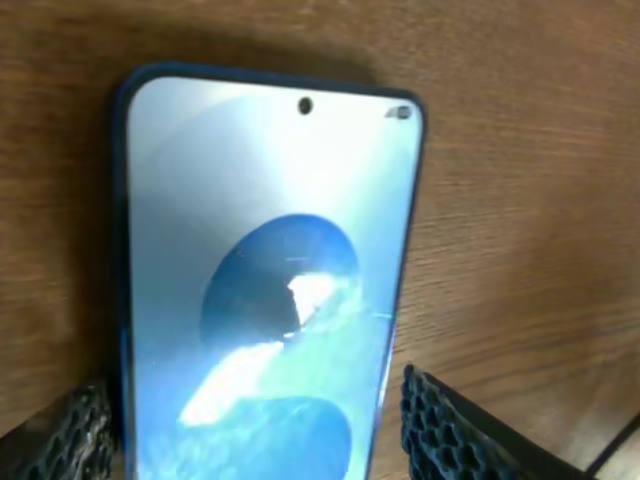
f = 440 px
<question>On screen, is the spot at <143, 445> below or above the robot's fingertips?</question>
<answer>below</answer>
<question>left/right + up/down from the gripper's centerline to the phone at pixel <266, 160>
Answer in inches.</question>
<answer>right by 0.1, up by 2.0</answer>
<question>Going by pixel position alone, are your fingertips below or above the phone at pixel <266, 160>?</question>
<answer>below</answer>
